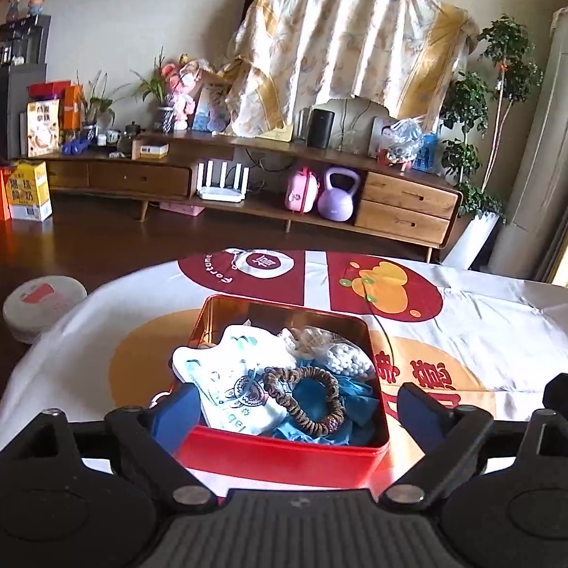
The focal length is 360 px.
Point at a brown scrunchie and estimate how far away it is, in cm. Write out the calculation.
Pixel: (328, 425)
Edge pixels: (286, 368), (339, 426)
Size in the image = √((339 − 286)² + (426 − 368)²) = 79 px
Actual size ≈ 6.9 cm
Depth = focal length × actual size / size in the image = 360 × 6.9 / 79 = 31.4 cm
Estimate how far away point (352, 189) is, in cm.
173.5
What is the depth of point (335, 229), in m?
2.057
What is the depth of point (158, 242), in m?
1.655
